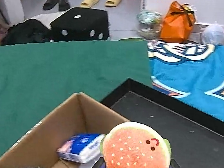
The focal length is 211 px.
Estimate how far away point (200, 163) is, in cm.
33.2
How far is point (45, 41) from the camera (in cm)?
115.5
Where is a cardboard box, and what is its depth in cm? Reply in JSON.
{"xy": [29, 148], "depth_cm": 25.8}
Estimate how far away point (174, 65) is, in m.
0.50
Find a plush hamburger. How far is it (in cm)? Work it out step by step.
Location: (135, 158)
Opposite edges: (102, 154), (169, 166)
Apparent span = sqrt((169 - 102)^2 + (166 - 154)^2) = 68 px
Real span ≈ 4.2 cm
Depth = focal length * real span / apparent span = 211 * 4.2 / 68 = 13.0 cm
